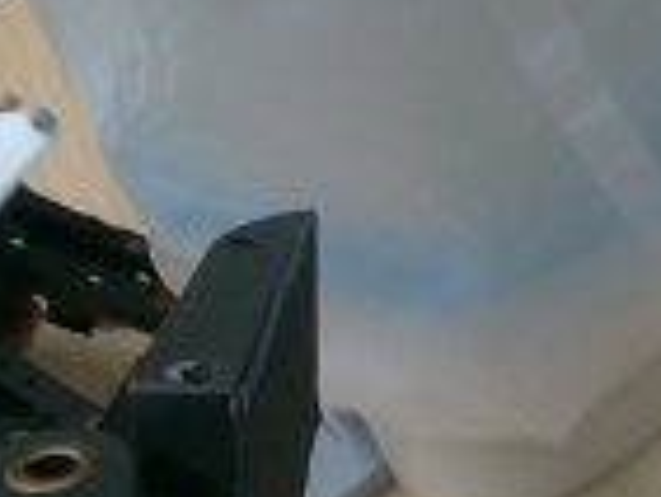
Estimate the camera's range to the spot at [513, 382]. The depth is 23.6 cm.
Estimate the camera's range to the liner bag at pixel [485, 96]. The depth is 17.6 cm.
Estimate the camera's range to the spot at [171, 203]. The depth is 23.2 cm.
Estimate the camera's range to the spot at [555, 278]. The depth is 21.0 cm.
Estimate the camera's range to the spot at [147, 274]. The depth is 35.4 cm.
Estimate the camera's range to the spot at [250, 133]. The depth is 19.5 cm.
